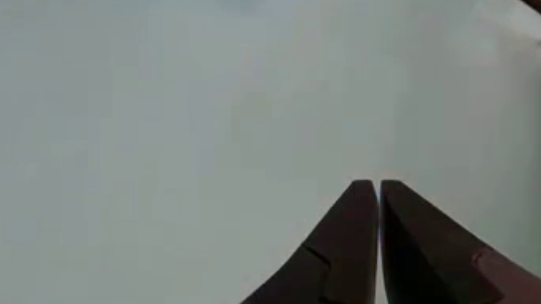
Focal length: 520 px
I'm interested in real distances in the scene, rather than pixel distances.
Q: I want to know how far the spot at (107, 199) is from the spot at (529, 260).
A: 0.275 m.
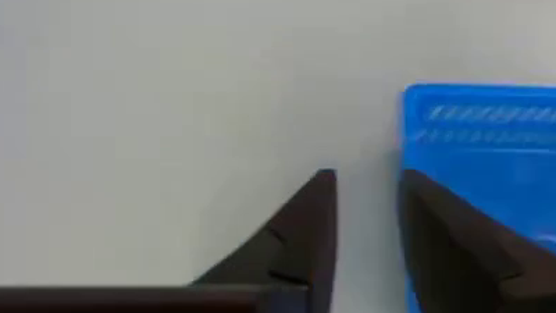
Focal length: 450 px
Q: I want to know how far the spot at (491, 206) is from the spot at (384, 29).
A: 0.107 m.
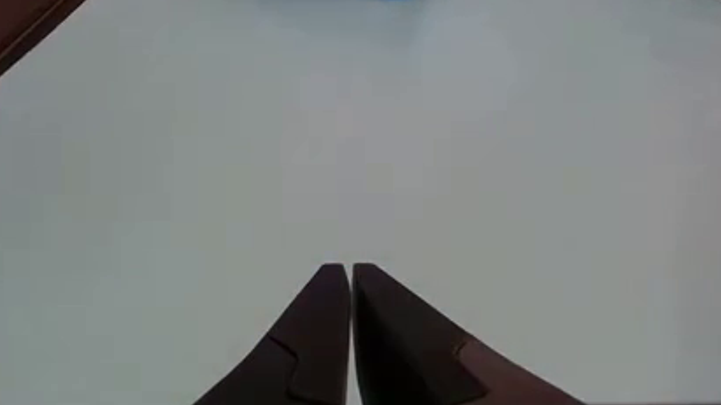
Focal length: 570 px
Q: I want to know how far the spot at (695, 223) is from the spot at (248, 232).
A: 0.239 m.
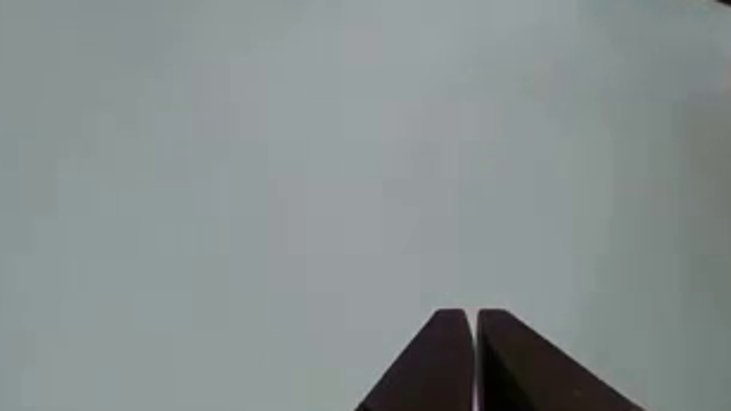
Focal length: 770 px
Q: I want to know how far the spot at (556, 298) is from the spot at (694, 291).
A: 0.075 m.
